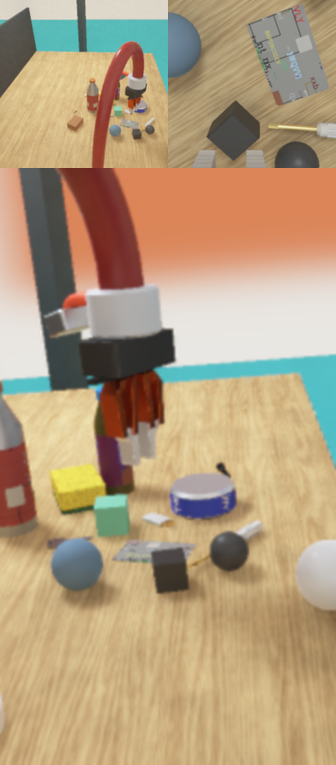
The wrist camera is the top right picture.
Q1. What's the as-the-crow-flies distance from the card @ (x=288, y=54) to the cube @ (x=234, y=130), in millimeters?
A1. 87mm

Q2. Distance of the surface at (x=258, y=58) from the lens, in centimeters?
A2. 26.2cm

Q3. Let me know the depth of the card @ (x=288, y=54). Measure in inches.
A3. 10.2in

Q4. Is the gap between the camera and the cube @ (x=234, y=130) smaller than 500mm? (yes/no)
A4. yes

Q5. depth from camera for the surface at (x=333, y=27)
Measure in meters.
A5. 0.252m

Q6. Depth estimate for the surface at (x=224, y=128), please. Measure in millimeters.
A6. 247mm

